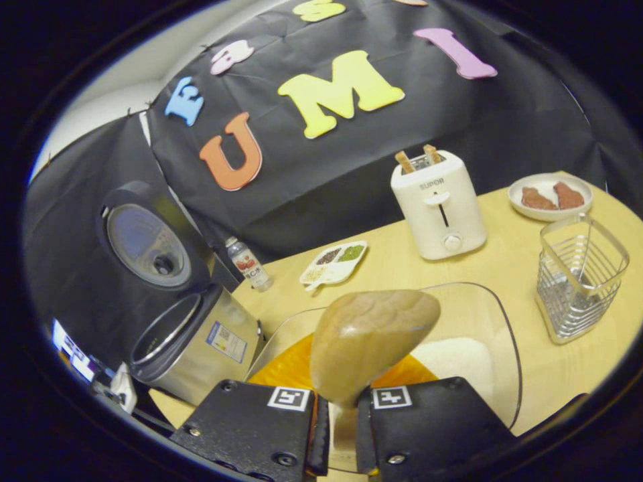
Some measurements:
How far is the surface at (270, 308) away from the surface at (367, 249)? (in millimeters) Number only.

300

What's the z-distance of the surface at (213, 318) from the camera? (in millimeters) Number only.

233

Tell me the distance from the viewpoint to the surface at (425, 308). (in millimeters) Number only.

61

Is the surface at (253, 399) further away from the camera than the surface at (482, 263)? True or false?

false

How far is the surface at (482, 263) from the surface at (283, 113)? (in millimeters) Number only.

768

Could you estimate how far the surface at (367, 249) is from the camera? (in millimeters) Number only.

545

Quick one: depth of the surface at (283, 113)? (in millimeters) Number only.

630

